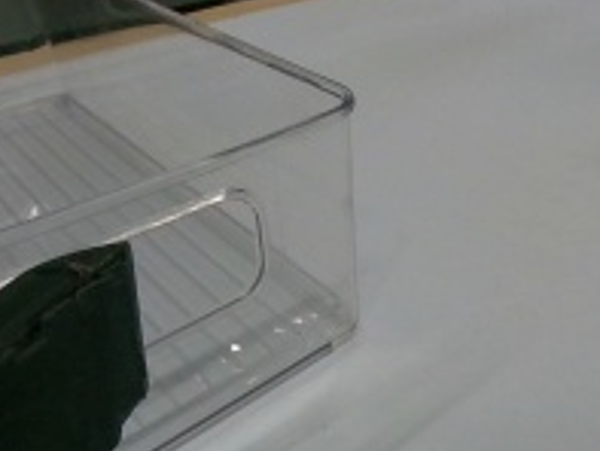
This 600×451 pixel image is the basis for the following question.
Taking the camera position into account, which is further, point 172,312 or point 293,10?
point 293,10

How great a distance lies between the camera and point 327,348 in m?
0.202

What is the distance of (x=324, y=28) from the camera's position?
455 millimetres

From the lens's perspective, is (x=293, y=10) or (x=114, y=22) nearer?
(x=114, y=22)

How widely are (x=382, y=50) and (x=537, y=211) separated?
7.75 inches

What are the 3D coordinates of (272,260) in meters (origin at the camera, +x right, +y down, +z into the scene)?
(-0.006, 0.009, 0.176)

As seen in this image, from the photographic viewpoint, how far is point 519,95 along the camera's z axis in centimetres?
34.6

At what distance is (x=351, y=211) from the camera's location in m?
0.182

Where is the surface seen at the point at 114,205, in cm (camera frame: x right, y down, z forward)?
(-3.5, -0.4, 13.7)

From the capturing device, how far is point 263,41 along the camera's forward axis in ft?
1.455

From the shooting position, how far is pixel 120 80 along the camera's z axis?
30.2 centimetres

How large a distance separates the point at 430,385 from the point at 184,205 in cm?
8.8

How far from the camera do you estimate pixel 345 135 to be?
0.167 meters

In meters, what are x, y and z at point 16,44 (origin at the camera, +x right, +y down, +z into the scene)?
(-0.144, -0.094, 0.372)

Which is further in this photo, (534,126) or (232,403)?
(534,126)

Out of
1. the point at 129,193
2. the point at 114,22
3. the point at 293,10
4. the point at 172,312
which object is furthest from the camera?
the point at 293,10

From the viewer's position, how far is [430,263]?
234 mm

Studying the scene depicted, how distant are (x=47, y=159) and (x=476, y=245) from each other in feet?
0.655

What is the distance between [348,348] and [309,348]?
1.3cm

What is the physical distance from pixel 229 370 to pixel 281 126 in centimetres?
7.2

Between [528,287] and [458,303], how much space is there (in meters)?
0.026

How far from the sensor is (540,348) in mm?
194

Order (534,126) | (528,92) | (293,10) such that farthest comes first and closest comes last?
(293,10) → (528,92) → (534,126)
